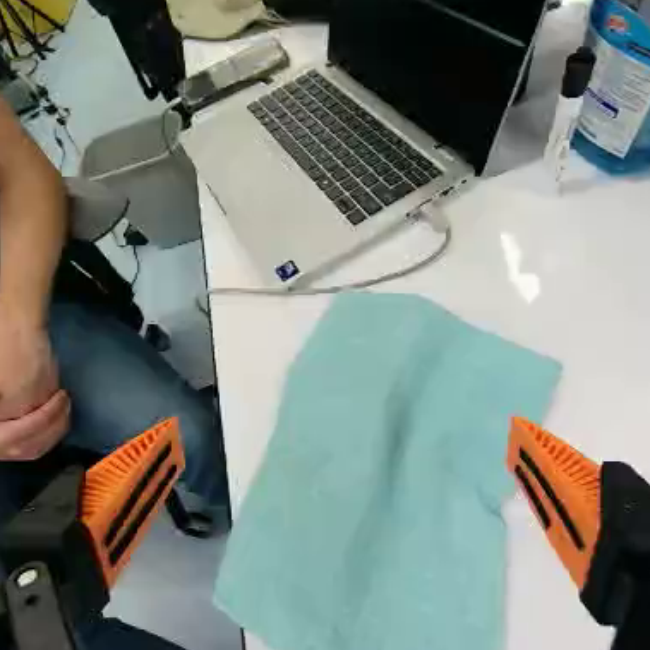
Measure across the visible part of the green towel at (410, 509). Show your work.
Actual size ≈ 16.1 cm
Edges: (264, 462), (503, 539)
Size in the image = sqrt((503 - 264)^2 + (539 - 462)^2) = 251 px
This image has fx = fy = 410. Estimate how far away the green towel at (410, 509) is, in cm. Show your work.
Depth = focal length * actual size / size in the image = 410 * 16.1 / 251 = 26.3 cm
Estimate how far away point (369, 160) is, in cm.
42.1
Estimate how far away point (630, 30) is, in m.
0.286
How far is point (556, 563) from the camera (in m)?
0.232
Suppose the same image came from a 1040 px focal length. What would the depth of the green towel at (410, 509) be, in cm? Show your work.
Depth = focal length * actual size / size in the image = 1040 * 16.1 / 251 = 66.7 cm
